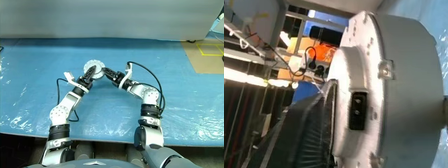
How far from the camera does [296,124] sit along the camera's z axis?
0.075m

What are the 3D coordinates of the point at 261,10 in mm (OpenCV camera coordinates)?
(-246, -244, 889)

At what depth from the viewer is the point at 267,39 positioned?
103.0 cm

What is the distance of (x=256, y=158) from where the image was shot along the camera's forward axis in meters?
0.069

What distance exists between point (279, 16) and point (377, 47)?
3.539 ft

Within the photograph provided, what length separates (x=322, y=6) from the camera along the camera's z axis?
117.5 cm

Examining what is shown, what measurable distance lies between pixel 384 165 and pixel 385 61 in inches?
1.46

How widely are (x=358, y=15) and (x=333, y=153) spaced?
0.209ft

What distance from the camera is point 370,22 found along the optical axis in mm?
106

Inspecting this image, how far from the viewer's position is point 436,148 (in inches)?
3.76

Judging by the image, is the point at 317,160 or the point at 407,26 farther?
the point at 407,26

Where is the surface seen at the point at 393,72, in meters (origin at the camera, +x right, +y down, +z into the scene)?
(0.021, -0.004, 0.093)

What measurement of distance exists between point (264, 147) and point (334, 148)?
0.173 ft

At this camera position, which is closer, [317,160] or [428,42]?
[317,160]

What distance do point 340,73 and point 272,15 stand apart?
998 mm

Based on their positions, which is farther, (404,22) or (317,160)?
(404,22)

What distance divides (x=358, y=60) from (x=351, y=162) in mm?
44

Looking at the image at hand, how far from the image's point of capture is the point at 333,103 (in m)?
0.116

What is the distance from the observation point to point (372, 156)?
9.7 centimetres

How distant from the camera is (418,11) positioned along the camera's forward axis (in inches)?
19.63

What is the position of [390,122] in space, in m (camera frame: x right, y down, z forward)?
(0.019, 0.013, 0.090)
